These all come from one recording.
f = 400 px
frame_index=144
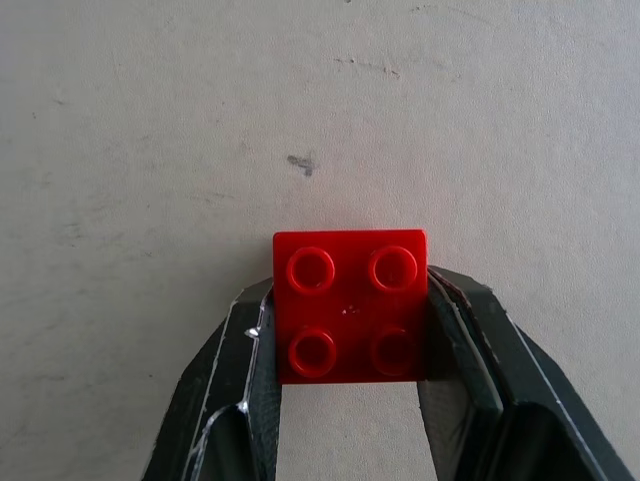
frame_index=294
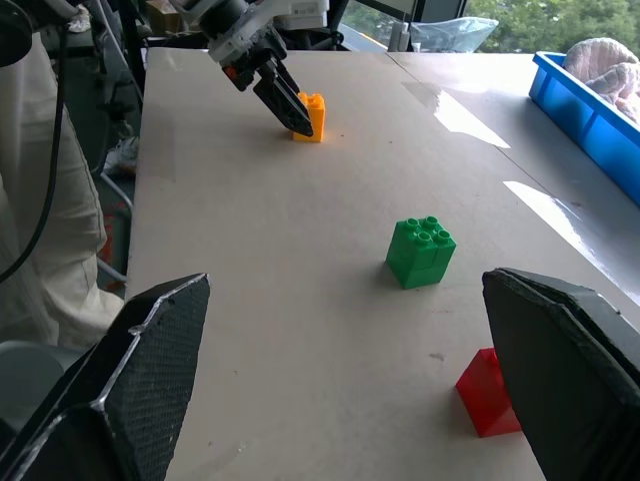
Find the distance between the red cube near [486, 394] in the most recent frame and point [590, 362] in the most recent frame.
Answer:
149 millimeters
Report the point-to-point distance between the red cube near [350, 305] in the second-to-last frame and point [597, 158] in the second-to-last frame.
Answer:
85 millimeters
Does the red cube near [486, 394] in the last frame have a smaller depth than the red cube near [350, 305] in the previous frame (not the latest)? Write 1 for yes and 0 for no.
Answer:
0
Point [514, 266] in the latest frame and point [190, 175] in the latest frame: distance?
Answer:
279 millimeters
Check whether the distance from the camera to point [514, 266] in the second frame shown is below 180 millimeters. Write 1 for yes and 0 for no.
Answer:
0
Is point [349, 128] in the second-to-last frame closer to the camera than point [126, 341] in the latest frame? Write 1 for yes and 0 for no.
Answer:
0
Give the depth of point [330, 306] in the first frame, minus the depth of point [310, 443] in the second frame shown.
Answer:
-111 millimeters
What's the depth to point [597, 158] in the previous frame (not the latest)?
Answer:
108 millimeters
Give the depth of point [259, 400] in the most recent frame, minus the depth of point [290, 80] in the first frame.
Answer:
95 millimeters
